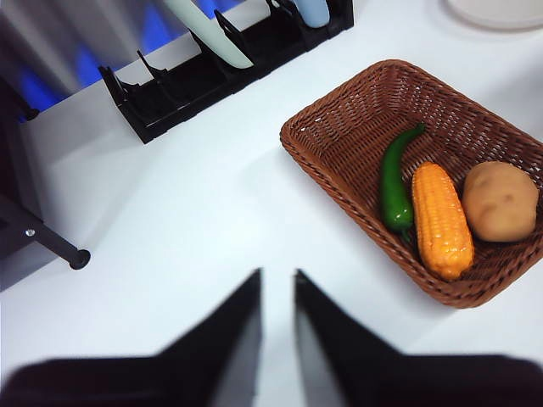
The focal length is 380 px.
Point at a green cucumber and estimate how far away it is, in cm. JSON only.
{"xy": [391, 182], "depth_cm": 42.7}
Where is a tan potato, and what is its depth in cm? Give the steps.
Location: (499, 200)
Edge pixels: (494, 241), (504, 163)
Size in pixels = √((504 - 494)² + (241 - 163)²) = 79 px
Actual size ≈ 8.0 cm
Distance from the camera = focal length · actual size / size in pixels = 380 · 8.0 / 79 = 38.5 cm
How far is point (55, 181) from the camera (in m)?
0.609
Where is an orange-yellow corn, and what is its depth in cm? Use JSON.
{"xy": [441, 220], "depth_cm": 37.3}
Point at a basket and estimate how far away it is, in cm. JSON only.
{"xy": [365, 128], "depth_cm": 51.7}
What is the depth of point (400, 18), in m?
0.643
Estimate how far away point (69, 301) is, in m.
0.485
